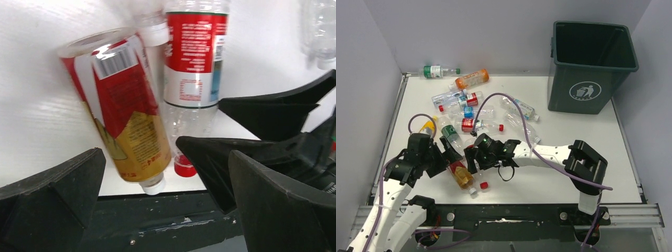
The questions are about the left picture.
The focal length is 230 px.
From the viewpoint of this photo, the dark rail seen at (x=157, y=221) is 14in away.
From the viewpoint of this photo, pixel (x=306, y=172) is 5in away.
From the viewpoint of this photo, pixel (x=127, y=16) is 9in away.
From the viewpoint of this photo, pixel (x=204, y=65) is 9in away.
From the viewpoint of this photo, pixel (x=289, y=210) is 3in away.
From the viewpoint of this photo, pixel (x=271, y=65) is 14in away.
